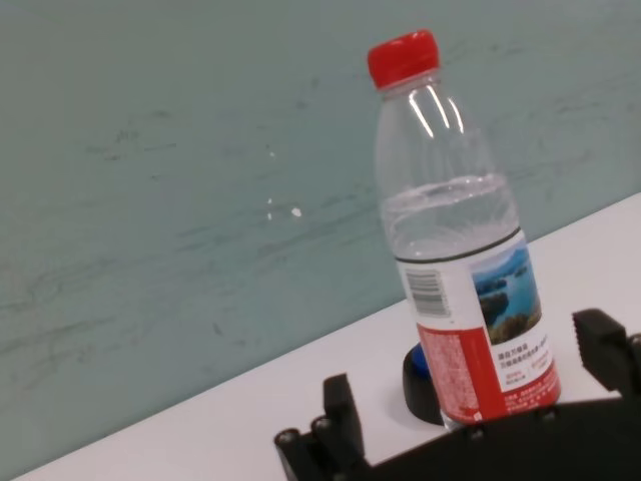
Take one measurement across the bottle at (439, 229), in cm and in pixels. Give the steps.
Physical size ≈ 6.4 cm
Edges: (388, 242), (517, 210)
Apparent size = √((517 - 388)² + (242 - 210)²) = 133 px
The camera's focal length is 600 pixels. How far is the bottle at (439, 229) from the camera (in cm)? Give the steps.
Depth = focal length × physical size / apparent size = 600 × 6.4 / 133 = 28.9 cm
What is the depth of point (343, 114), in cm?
57.7
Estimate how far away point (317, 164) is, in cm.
57.2
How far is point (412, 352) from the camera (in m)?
0.42
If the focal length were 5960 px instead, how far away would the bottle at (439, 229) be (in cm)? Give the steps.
Depth = focal length × physical size / apparent size = 5960 × 6.4 / 133 = 286.8 cm
